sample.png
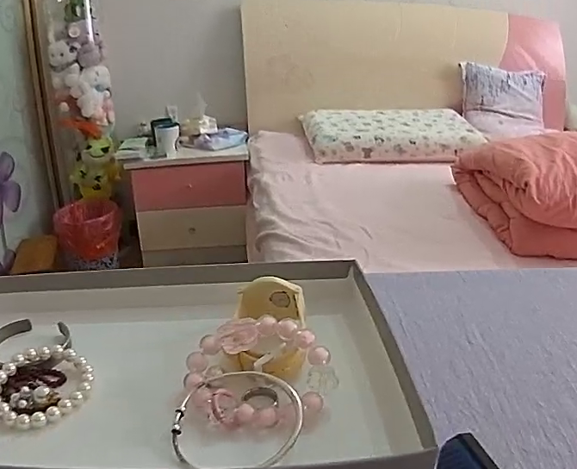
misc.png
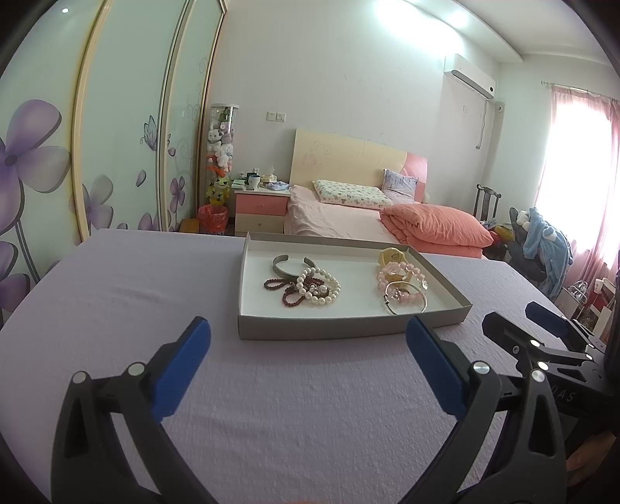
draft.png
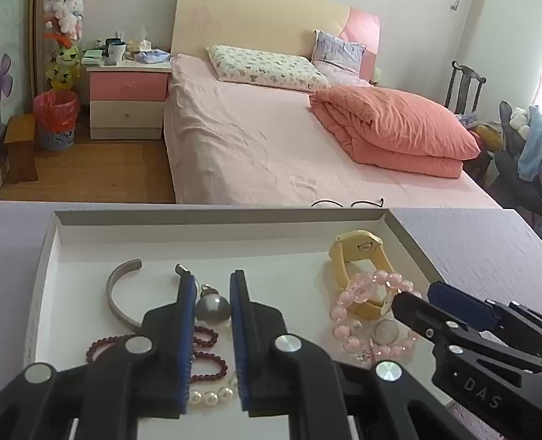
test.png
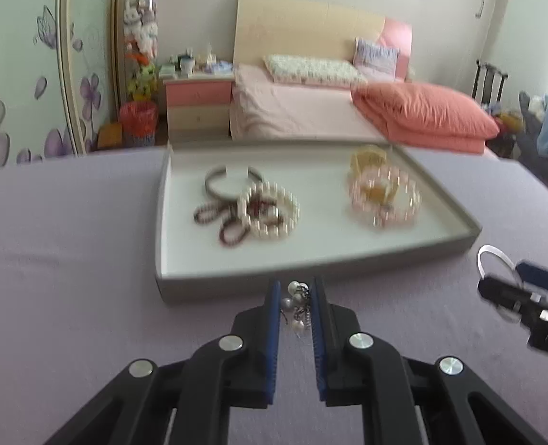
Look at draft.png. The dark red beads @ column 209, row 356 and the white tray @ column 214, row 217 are 0.12 metres apart.
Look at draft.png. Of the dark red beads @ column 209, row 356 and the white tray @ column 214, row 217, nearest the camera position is the dark red beads.
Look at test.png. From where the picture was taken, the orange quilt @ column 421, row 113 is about 1.14 metres away.
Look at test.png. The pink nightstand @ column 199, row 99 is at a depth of 1.76 metres.
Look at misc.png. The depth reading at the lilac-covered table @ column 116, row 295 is 0.24 metres.
